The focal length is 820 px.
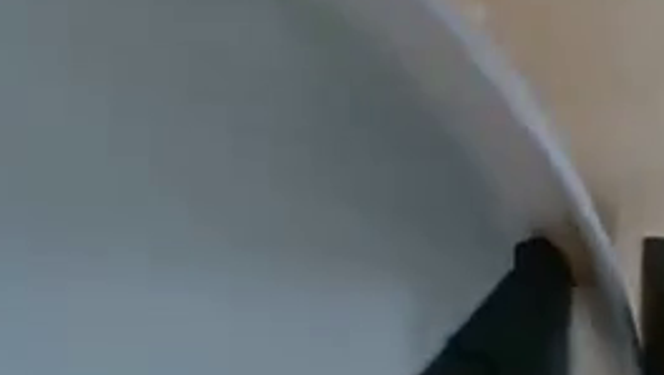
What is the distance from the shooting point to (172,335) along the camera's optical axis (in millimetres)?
123

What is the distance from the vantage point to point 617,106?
0.10 metres

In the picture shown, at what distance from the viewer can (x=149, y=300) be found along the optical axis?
121mm

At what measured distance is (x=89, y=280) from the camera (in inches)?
4.75

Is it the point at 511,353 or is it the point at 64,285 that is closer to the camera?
the point at 511,353

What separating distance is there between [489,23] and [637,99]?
0.02 meters

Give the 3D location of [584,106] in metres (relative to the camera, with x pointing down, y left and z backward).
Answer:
(-0.010, -0.032, -0.101)

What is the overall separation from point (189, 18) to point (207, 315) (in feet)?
0.14

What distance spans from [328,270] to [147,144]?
0.03 meters

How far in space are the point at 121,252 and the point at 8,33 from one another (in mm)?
31

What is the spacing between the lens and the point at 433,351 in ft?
0.39

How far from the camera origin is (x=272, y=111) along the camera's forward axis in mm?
106

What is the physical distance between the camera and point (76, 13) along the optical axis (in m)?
0.10

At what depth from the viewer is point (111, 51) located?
0.11 meters

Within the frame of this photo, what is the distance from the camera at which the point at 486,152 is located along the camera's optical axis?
10.4cm

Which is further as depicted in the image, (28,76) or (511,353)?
(28,76)

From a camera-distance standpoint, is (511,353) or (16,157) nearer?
(511,353)

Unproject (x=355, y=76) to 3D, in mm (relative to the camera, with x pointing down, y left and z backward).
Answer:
(-14, -3, -103)

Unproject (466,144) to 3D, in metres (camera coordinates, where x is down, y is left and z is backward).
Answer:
(-0.005, -0.017, -0.104)

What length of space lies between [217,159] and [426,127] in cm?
2.7
